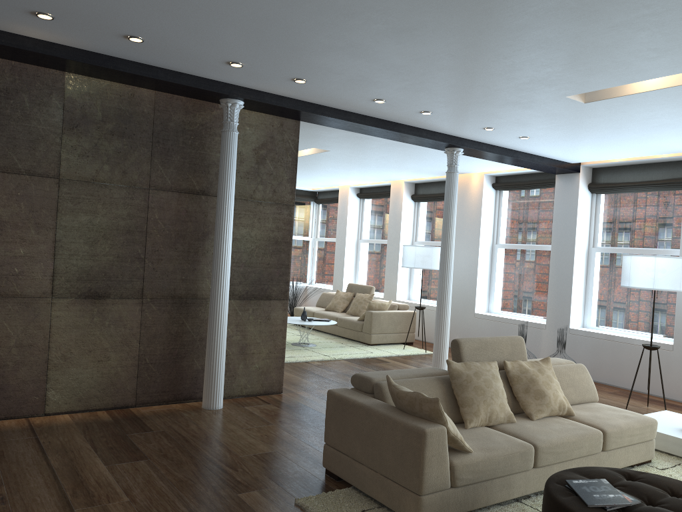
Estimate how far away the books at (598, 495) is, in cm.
309.0
